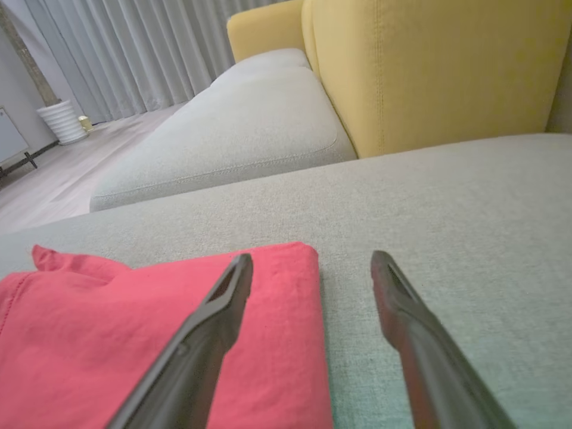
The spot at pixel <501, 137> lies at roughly 14.7 in from the camera.
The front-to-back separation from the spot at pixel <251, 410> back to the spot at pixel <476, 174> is 6.2 in.
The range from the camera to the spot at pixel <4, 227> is 61.1 in.
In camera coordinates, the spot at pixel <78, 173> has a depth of 82.8 in.
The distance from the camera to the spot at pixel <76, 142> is 121.7 in.
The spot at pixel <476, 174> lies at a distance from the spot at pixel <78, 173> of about 95.9 in.
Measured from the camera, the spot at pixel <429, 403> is 2.2 in away.
